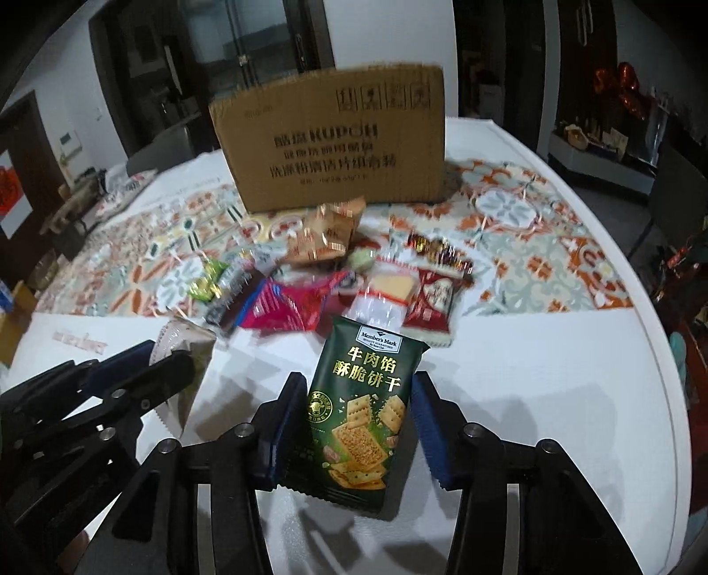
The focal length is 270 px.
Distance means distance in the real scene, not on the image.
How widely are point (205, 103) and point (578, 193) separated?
2.744 meters

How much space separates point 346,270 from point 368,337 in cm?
11.0

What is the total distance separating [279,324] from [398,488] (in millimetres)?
134

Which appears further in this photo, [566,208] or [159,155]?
[159,155]

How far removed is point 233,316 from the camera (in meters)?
0.199

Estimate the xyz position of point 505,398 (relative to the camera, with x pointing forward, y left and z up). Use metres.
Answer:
(0.144, -0.091, -0.058)

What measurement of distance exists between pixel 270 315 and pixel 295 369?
4.3 centimetres

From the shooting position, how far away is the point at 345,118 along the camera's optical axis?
0.203m

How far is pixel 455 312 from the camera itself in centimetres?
18.7

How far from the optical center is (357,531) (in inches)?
4.33

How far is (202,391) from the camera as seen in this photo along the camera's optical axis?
6.79 inches

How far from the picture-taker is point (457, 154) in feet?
1.191

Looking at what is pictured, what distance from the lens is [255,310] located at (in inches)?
7.24

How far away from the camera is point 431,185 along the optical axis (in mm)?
252

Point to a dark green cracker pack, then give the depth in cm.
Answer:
(358,419), 10.1 cm

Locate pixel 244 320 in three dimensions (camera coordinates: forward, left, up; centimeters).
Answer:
(18.4, 8.1, -1.2)

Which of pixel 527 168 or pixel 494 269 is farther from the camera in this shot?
pixel 527 168

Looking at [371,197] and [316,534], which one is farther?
[371,197]
